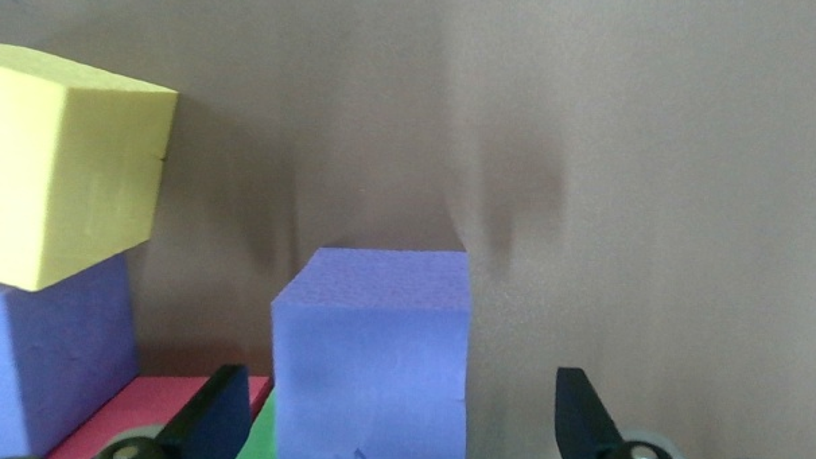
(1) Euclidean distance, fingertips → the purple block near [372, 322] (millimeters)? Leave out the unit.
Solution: 35
